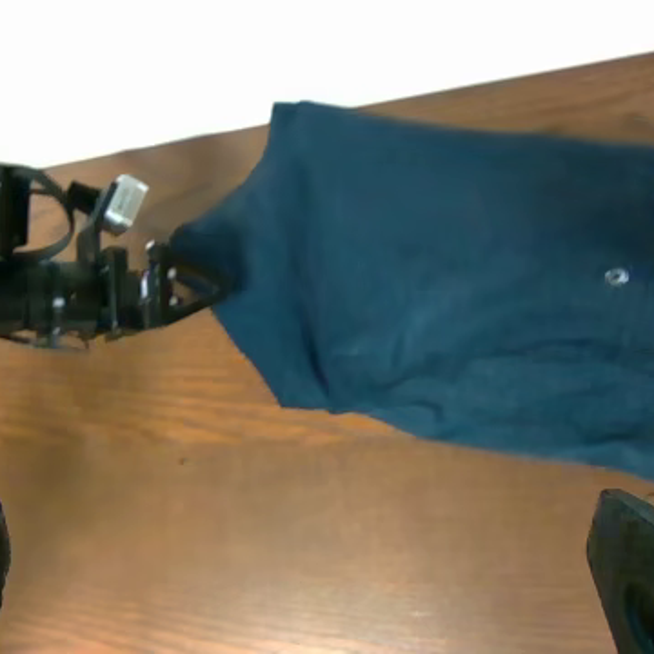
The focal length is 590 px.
Operator: The navy fabric at (x=422, y=246), left of the hand or right of it?
Robot: right
Operator: How much more forward travel do the fingers need to be level with the navy fabric at (x=422, y=246), in m? Number only.
Robot: 0.429
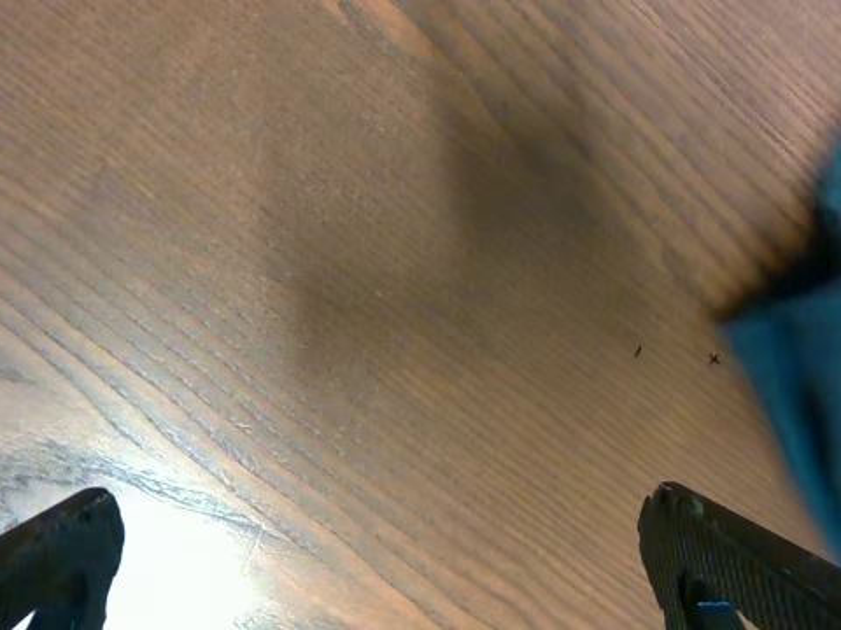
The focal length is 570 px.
Operator: The navy fabric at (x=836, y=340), left of the hand or right of it?
Robot: right
Operator: How much more forward travel do the fingers need to be level with the navy fabric, in m? Number only.
Robot: 0.166
